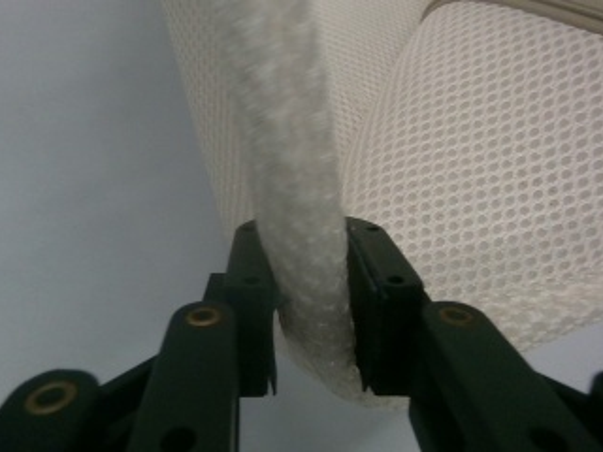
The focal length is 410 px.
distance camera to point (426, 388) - 73 millimeters
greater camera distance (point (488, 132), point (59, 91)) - point (488, 132)
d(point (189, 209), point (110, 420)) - 104 millimeters
